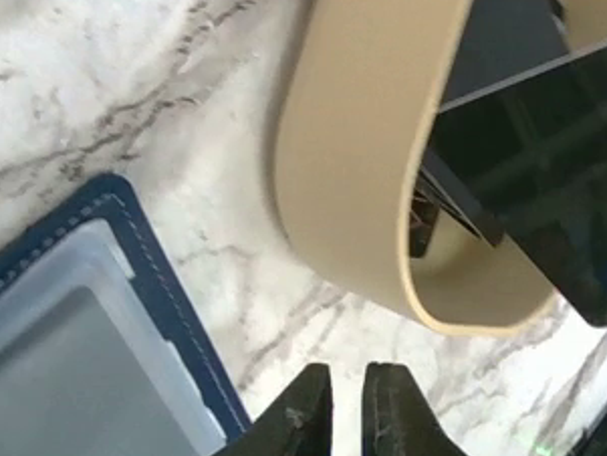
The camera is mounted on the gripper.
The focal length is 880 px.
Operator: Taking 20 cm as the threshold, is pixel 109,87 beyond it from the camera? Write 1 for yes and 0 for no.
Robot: 0
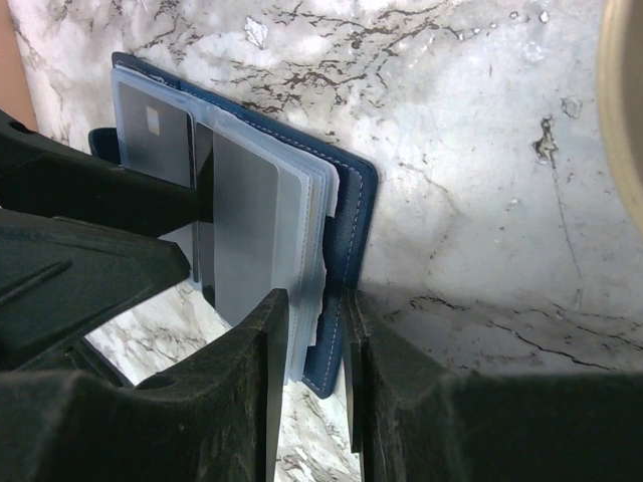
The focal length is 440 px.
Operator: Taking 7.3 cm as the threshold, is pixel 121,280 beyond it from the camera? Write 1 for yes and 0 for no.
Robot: 1
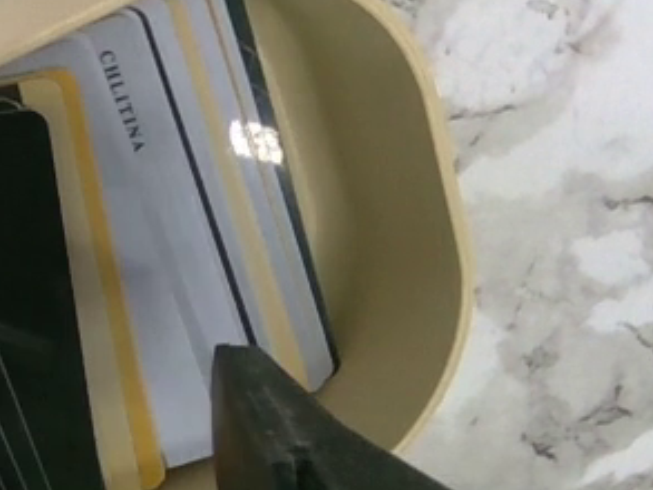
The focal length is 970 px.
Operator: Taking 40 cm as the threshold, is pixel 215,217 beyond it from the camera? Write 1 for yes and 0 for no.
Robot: 0
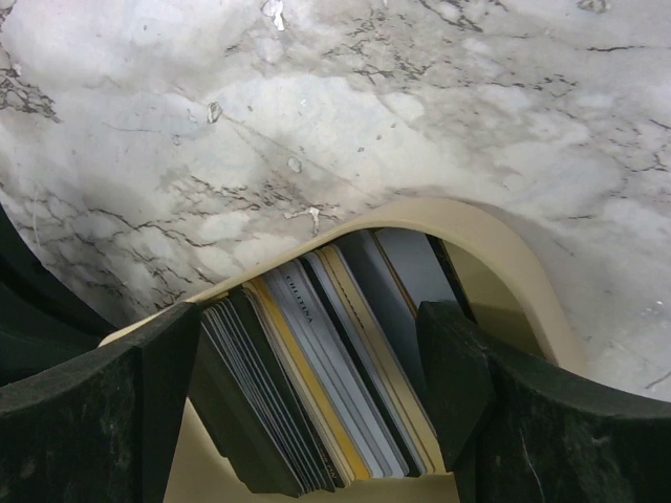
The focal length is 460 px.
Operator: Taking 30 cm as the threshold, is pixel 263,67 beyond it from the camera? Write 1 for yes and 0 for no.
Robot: 0
